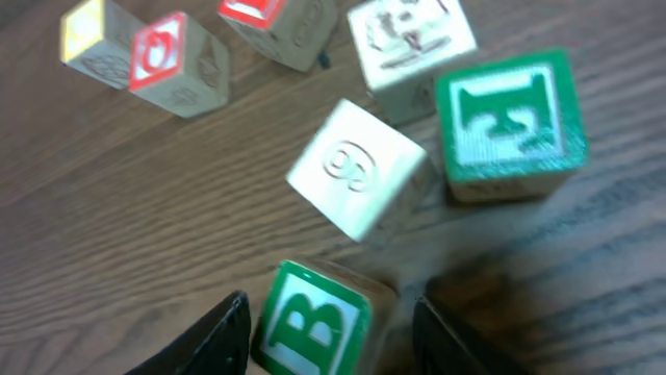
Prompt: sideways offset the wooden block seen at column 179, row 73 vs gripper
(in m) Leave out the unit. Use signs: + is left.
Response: +0.060

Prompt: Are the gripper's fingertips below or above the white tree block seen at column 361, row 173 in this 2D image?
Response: below

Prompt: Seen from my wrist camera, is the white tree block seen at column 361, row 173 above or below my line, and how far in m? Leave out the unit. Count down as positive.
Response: -0.036

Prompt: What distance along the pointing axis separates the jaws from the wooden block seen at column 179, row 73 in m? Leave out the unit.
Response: 0.067

